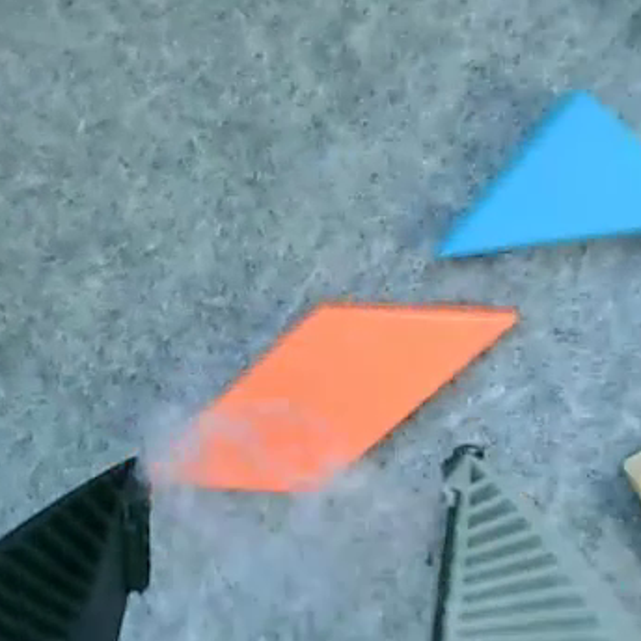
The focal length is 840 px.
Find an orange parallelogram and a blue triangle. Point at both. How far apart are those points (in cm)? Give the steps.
Orange parallelogram: pixel (349, 384), depth ~ 14.9 cm
Blue triangle: pixel (582, 183), depth ~ 13.7 cm
Gap across the image ~ 4.8 cm
Depth gap = 14.9 - 13.7 = 1.2 cm
Distance = sqrt(gap across the image**2 + depth gap**2) = sqrt(4.8**2 + 1.2**2) = 4.9 cm
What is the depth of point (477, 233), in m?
0.141
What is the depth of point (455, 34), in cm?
14.3
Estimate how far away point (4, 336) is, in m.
0.167
